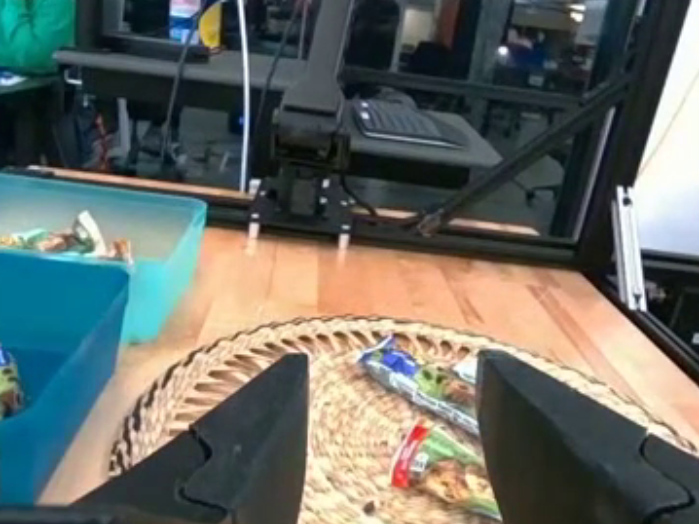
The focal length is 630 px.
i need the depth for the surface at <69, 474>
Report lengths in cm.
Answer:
32.9 centimetres
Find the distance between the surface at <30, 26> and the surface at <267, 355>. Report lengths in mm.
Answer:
2171 millimetres
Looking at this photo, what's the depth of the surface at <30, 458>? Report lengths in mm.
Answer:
286 millimetres
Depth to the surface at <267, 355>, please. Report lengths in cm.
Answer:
47.4 centimetres
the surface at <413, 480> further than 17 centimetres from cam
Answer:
Yes
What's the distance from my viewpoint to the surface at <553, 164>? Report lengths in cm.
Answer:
83.9 centimetres
